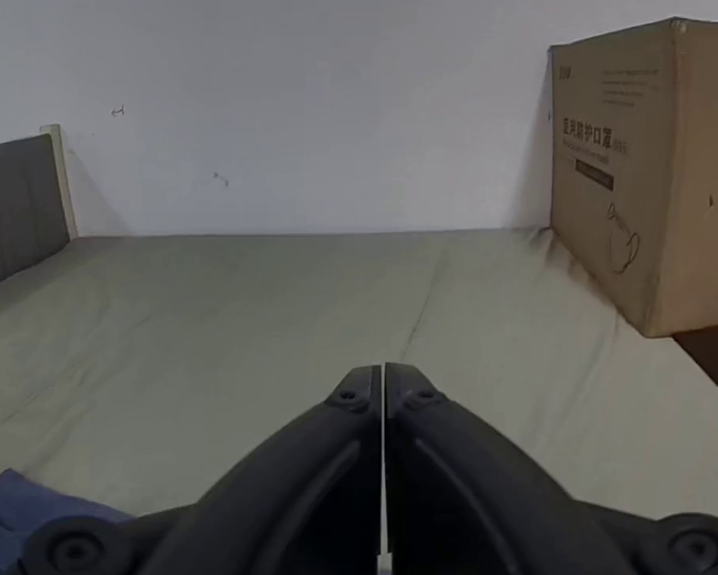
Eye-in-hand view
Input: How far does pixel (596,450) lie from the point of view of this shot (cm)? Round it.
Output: around 45 cm
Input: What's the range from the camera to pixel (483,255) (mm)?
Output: around 1001 mm
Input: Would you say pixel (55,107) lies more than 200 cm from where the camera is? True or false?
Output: false
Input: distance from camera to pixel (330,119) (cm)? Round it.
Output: around 110 cm
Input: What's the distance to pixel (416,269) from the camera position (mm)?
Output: around 957 mm
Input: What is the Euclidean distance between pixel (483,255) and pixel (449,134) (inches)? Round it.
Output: around 13 in
